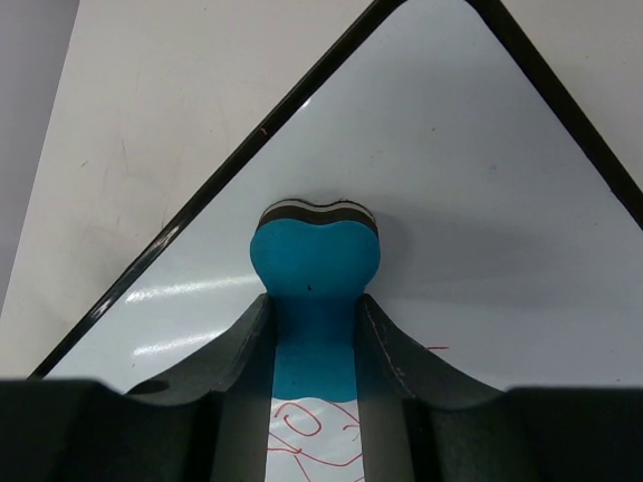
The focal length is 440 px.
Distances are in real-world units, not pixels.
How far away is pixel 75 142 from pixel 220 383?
524mm

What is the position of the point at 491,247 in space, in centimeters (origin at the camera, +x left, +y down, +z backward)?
(-5.9, 0.2, -15.2)

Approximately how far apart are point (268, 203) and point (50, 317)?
0.47 metres

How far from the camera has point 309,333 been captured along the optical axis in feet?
0.47

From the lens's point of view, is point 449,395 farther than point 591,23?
No

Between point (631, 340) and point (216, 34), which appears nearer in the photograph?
point (631, 340)

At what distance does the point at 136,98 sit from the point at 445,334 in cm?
40.4

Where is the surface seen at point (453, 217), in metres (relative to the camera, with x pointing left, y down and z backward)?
(-0.045, -0.008, -0.149)

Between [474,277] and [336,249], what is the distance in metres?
0.06

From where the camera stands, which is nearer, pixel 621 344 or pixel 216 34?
pixel 621 344

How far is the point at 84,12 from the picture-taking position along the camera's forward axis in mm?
519

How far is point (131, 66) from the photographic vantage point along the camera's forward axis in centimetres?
45.5

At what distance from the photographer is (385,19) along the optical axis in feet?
0.40

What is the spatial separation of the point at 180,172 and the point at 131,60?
15.6 cm

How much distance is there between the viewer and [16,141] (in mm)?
565

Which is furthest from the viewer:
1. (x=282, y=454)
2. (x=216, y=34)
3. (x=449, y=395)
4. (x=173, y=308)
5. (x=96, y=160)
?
(x=96, y=160)

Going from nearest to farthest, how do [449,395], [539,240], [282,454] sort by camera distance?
[449,395], [539,240], [282,454]

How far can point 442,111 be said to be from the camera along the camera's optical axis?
0.13 metres

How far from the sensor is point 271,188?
0.500 ft

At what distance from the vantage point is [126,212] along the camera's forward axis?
43.5cm

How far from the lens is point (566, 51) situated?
237mm

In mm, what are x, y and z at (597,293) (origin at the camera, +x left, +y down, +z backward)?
(-100, 19, -156)

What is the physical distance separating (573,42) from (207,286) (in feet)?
0.75
